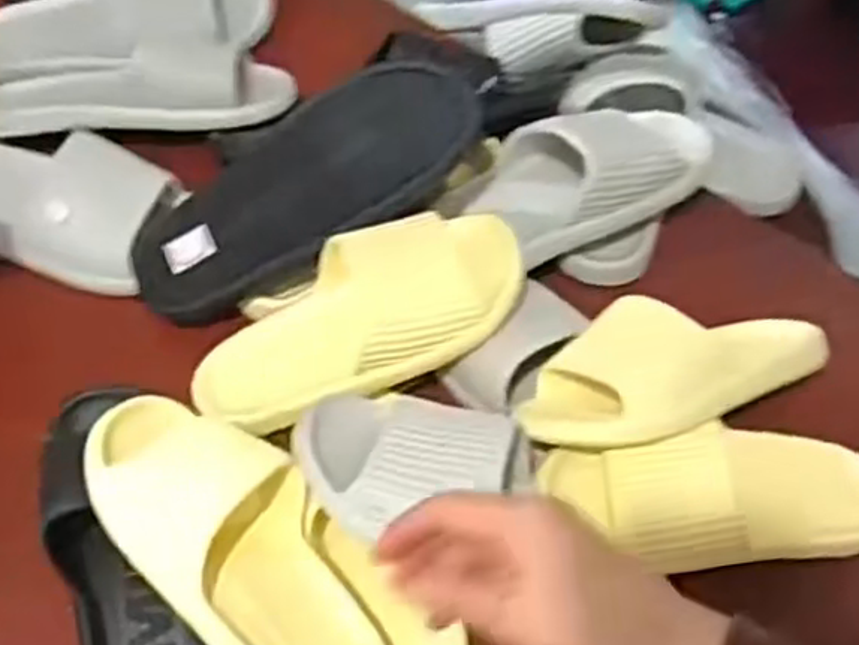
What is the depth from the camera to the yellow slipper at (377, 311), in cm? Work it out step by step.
Edge pixels: (193, 376), (522, 254)
True size parallel to the image plane: about 24.7 cm
Size in the image = sqrt((522 - 193)^2 + (376 - 254)^2) = 351 px
Focal length: about 960 px
Depth = focal length * true size / size in the image = 960 * 24.7 / 351 = 67.6 cm
